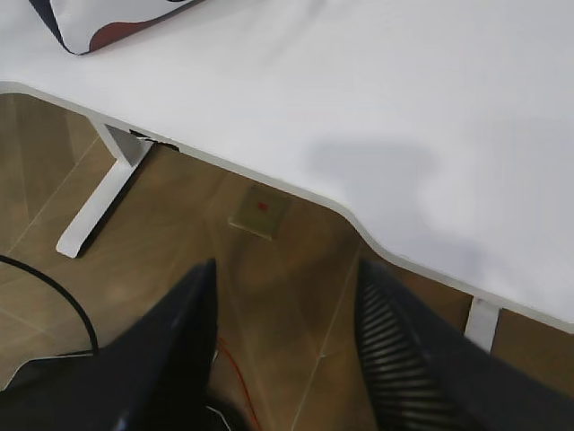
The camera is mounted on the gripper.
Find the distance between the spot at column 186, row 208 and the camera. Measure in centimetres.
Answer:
The spot at column 186, row 208 sits about 128.3cm away.
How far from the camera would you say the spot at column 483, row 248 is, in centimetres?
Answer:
It's roughly 32.8cm from the lens.
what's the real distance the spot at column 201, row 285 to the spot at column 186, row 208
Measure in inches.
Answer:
About 47.8in.
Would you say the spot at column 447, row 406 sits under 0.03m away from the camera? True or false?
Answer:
false
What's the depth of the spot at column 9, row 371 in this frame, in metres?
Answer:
About 1.060m from the camera.
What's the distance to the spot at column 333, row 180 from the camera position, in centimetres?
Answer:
35.6cm or so.
